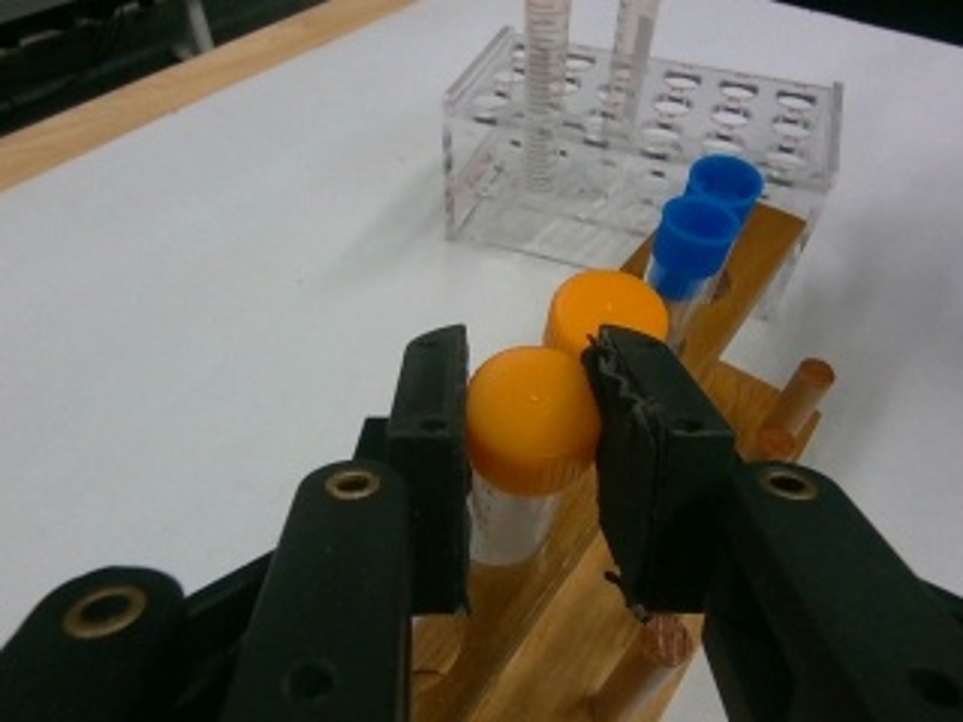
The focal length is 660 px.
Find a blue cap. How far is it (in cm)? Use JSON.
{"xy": [696, 233], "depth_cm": 14.3}
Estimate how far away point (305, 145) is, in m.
0.381
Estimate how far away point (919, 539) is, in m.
0.219
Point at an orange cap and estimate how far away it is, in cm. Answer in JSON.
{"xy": [534, 425], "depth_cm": 8.8}
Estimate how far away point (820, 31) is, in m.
0.473
